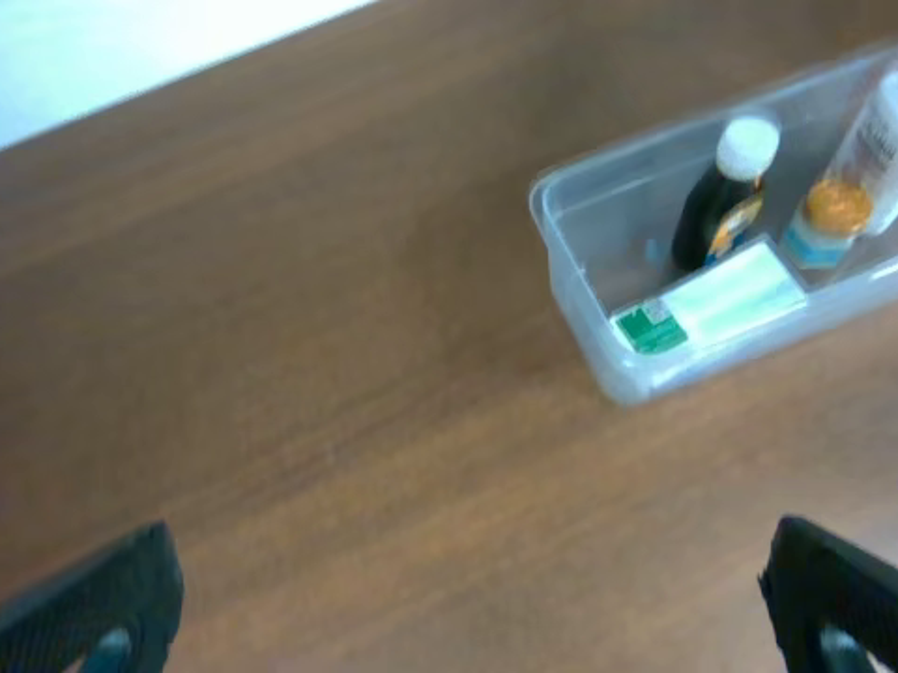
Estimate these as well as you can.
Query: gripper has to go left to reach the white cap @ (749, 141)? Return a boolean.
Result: False
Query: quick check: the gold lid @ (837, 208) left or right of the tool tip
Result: The gold lid @ (837, 208)? right.
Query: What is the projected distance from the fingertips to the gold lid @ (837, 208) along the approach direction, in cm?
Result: Approximately 30.9 cm.
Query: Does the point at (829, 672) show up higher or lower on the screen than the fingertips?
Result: In the camera image, the point at (829, 672) appears lower than the fingertips.
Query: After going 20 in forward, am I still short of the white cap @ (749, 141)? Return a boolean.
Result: False
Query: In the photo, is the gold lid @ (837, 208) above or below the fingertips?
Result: In the photo, the gold lid @ (837, 208) is above the fingertips.
